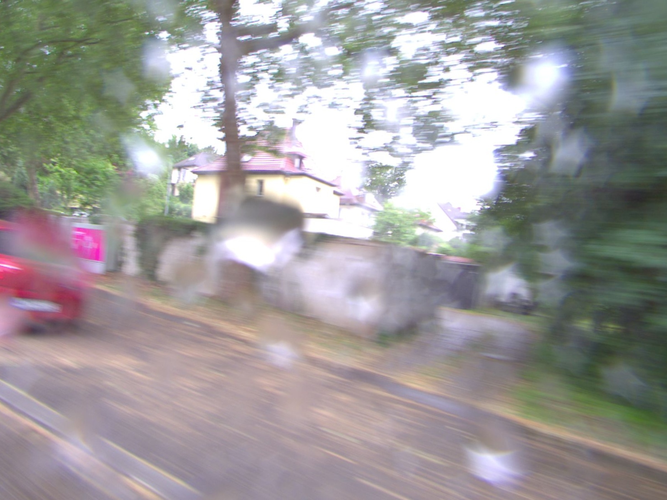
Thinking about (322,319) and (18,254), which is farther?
(322,319)

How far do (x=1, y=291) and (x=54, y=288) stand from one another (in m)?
0.66

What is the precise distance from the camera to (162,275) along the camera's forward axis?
13.0 metres

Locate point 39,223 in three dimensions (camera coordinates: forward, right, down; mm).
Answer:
(16663, -12223, -1075)

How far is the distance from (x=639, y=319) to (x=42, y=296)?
12.3 m

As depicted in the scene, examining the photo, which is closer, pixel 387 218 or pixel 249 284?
pixel 249 284

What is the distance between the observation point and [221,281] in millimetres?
9746

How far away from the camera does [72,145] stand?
27672mm

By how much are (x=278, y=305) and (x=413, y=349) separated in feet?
11.7

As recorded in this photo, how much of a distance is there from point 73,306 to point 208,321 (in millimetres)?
3173

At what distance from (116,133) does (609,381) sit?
1865 cm

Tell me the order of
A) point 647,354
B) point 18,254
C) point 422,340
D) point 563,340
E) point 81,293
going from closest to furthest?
point 18,254, point 81,293, point 647,354, point 563,340, point 422,340

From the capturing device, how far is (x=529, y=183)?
29.6 ft

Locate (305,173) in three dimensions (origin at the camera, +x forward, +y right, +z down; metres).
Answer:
(39.21, -2.69, -7.04)

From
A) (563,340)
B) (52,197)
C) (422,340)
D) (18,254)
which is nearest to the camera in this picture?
(18,254)

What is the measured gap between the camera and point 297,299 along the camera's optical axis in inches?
411

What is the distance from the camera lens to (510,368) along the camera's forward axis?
9364 millimetres

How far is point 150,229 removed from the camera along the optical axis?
1293 centimetres

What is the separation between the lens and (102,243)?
44.4 ft

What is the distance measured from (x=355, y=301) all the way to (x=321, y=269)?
3.95 feet

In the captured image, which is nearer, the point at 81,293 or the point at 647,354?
the point at 81,293

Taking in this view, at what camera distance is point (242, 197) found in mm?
9528

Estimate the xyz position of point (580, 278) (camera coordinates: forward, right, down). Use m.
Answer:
(6.49, 3.80, 0.42)
